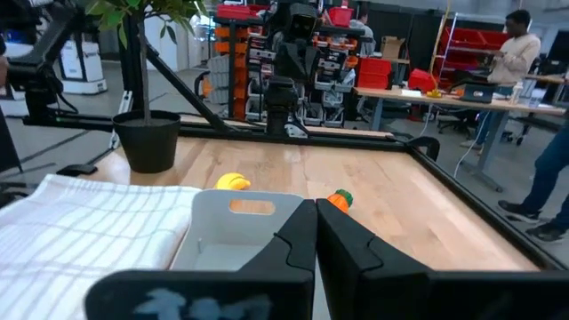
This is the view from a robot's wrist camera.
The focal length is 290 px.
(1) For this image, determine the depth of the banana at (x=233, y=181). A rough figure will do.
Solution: 0.47 m.
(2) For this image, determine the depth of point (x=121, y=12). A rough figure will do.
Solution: 0.40 m.
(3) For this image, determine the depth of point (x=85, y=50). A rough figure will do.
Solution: 3.47 m.
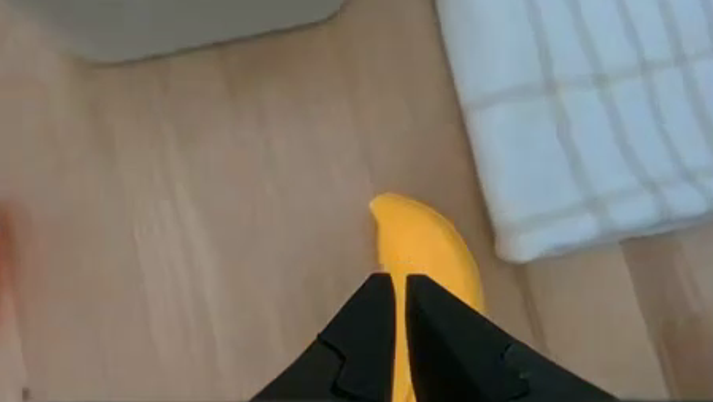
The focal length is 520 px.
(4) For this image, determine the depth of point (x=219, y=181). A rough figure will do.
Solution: 0.20 m.
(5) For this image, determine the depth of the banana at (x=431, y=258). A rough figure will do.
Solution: 0.18 m.
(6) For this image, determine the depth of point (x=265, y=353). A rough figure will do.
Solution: 0.19 m.
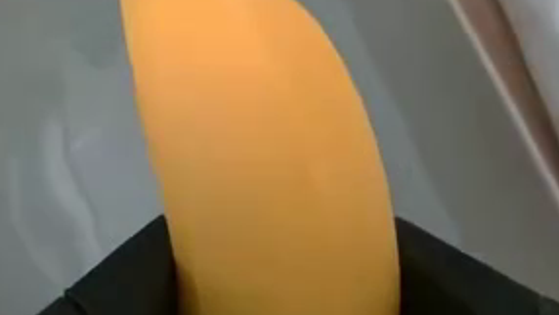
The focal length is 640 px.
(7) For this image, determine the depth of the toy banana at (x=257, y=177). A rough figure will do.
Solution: 0.08 m.
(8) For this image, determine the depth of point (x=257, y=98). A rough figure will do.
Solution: 0.08 m.
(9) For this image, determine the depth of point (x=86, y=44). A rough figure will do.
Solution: 0.17 m.
